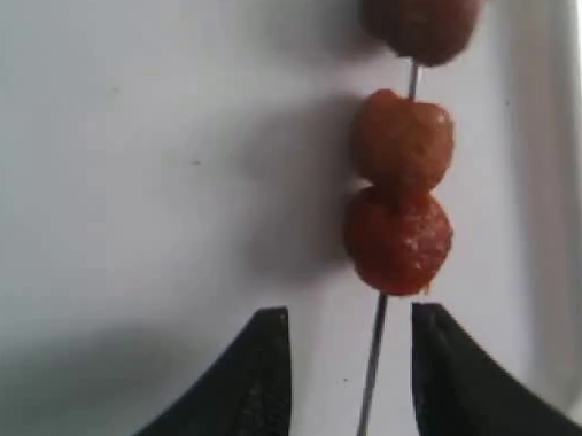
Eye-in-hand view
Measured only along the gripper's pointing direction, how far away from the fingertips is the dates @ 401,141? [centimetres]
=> 1.6 centimetres
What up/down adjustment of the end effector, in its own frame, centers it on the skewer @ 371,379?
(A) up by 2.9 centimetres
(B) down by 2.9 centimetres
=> B
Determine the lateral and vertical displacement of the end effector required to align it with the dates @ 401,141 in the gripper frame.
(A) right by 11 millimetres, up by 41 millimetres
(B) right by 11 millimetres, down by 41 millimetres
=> A
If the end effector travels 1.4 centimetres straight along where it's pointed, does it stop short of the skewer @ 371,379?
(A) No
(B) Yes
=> B
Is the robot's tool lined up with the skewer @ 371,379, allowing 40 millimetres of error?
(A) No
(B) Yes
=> B
